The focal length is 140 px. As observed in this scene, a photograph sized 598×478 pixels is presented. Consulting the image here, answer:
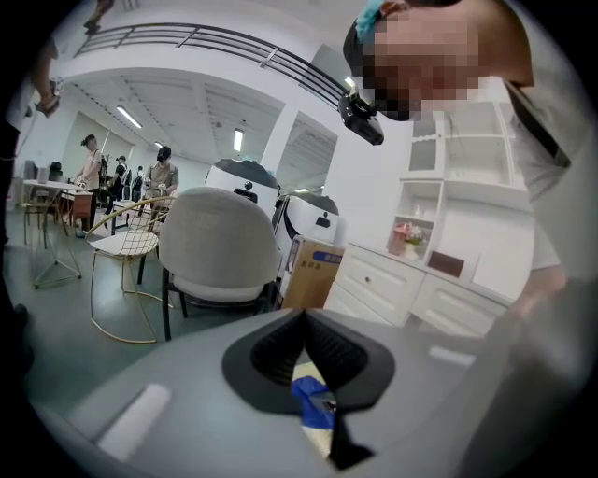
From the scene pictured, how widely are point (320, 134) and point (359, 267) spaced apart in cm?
258.2

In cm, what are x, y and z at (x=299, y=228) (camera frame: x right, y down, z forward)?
(-3.8, -8.5, 121.4)

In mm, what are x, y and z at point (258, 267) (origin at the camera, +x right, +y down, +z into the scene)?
(-139, 90, 414)

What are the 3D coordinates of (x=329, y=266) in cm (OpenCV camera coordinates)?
(18.7, 20.9, 100.7)

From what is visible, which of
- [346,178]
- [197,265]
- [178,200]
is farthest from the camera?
[346,178]

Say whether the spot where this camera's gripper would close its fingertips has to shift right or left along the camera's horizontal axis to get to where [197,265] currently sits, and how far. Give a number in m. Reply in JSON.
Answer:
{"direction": "left", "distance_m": 0.294}

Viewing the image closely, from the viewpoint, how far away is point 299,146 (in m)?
2.906

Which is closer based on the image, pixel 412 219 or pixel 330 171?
pixel 412 219

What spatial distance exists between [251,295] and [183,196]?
1.499 feet

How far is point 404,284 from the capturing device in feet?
1.375

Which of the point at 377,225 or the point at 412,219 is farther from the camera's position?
the point at 377,225

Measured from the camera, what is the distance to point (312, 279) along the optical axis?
977mm

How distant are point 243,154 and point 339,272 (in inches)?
191.67

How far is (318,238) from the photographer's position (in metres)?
1.308

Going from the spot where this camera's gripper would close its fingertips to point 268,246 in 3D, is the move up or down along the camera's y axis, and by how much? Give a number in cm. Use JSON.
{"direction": "up", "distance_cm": 3.0}

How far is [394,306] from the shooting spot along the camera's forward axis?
42.6 cm

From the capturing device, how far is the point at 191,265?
0.320 metres

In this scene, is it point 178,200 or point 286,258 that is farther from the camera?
point 286,258

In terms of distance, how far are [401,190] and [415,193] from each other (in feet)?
0.582

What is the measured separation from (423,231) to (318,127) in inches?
85.20

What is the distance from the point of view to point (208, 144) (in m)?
3.426

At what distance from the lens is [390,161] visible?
114.8cm

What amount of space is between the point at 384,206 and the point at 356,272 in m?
0.851

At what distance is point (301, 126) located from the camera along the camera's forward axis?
2157 millimetres

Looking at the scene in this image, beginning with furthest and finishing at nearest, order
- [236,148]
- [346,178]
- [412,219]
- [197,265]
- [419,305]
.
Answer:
[236,148] > [346,178] > [412,219] > [419,305] > [197,265]

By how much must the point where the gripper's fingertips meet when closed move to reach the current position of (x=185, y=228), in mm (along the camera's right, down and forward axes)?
(-299, -78, 177)

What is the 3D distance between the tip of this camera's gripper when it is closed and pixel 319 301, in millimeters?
1048
